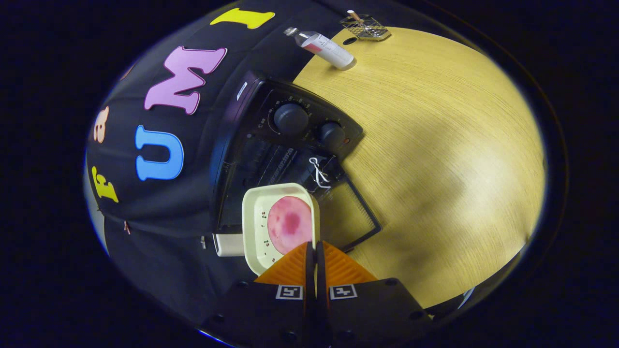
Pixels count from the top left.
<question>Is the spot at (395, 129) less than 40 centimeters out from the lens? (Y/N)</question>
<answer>Y</answer>
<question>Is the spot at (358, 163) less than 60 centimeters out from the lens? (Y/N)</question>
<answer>Y</answer>
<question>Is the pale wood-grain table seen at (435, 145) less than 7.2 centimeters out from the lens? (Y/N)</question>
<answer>N</answer>
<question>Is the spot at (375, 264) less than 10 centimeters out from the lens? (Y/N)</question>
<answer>N</answer>
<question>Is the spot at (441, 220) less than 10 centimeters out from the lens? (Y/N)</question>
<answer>N</answer>
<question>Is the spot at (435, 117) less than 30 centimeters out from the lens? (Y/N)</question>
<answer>Y</answer>
